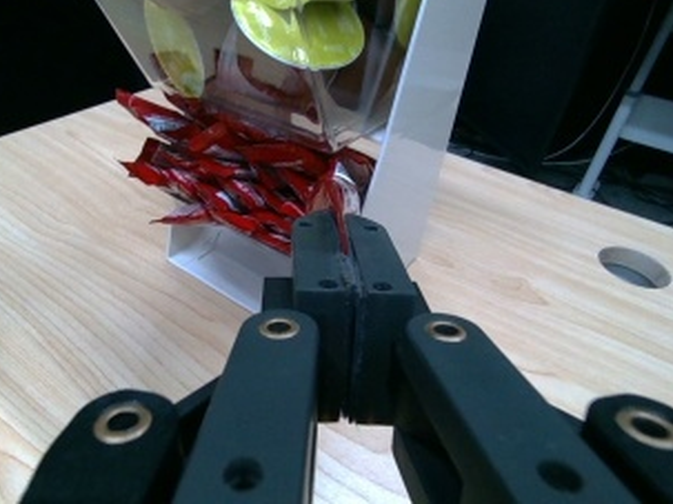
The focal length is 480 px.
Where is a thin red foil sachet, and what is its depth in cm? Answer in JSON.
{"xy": [247, 180], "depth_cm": 25.1}
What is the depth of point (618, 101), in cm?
165.5
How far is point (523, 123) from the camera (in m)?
1.545
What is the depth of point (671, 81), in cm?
160.4
